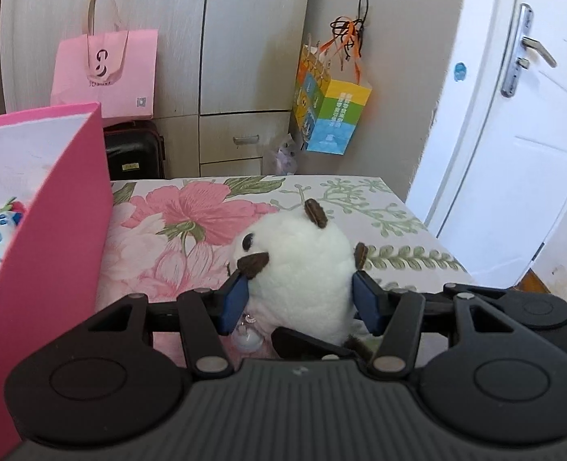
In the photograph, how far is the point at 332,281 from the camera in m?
0.148

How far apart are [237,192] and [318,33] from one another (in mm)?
784

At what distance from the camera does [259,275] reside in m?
0.152

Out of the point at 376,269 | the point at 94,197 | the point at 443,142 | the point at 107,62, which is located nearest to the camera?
the point at 94,197

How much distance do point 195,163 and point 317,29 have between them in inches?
24.97

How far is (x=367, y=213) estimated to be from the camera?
334mm

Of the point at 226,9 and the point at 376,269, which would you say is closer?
the point at 376,269

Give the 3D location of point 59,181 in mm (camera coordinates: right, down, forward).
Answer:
(-129, -25, 136)

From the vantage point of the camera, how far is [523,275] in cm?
106.4

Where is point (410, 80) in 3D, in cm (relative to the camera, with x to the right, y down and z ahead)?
(25.1, -29.5, 50.9)

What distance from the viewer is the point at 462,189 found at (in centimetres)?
60.0

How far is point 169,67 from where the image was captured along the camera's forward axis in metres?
0.786

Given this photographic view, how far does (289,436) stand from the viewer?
42 mm

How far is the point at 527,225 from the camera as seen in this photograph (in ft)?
2.639

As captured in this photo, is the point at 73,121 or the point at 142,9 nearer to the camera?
the point at 73,121

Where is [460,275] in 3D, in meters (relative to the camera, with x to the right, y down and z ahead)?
(0.181, 0.049, 0.270)

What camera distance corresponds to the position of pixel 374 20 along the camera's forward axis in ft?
1.857

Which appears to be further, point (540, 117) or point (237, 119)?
point (237, 119)

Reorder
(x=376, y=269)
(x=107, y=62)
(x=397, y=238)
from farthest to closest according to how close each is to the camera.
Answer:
(x=107, y=62), (x=397, y=238), (x=376, y=269)

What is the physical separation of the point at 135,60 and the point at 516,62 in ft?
3.002

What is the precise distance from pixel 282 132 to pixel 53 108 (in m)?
0.971

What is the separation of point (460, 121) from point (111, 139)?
828mm

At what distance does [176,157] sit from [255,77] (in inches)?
15.35
